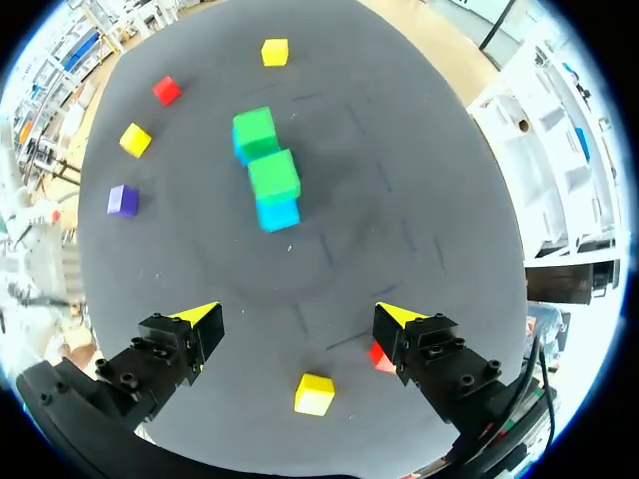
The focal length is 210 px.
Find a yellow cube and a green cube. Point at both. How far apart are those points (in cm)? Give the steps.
Yellow cube: pixel (316, 391), depth: about 14.8 cm
Green cube: pixel (272, 172), depth: about 14.4 cm
Difference across the image: about 18.8 cm
Depth difference = 14.8 - 14.4 = 0.4 cm
Distance = sqrt(difference across the image^2 + depth difference^2) = sqrt(18.8^2 + 0.4^2) = 18.8 cm
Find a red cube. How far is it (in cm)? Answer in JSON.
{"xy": [167, 90], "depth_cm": 19.9}
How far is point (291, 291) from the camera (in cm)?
19.1
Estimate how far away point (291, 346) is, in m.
0.184
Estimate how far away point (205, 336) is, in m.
0.084
